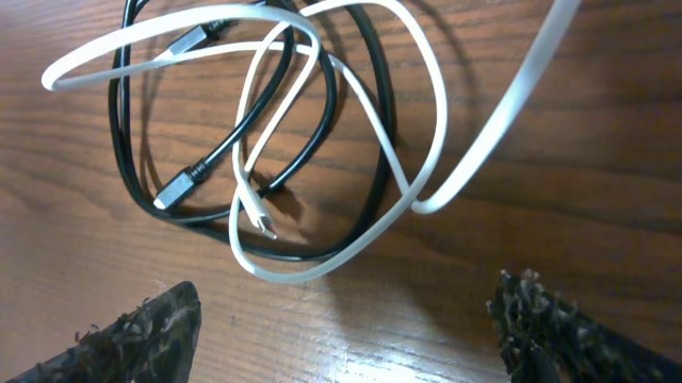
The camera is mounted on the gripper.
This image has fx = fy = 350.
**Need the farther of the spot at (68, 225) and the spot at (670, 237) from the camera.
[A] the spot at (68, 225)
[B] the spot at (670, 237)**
[A]

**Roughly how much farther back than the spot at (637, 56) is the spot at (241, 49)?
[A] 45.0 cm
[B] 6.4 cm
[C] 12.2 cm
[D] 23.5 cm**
[B]

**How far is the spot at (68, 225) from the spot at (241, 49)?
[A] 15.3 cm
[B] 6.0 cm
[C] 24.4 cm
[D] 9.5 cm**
[A]

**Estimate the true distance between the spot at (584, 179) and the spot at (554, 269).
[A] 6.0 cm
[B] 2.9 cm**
[B]

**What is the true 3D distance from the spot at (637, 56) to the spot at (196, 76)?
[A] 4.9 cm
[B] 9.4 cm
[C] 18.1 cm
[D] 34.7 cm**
[C]

